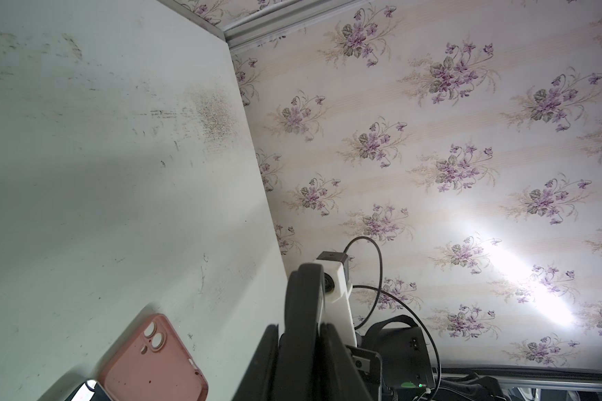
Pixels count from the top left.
Horizontal and vertical move so the jaws point at the phone case at pixel (152,379), in cm?

Move 16.5 cm to the left and 19.2 cm down to align with the phone case at pixel (152,379).

How far is the phone case at pixel (152,379) beyond where the jaws currently end, along the gripper axis, in cm?

Roughly 8.6 cm ahead of the tips.

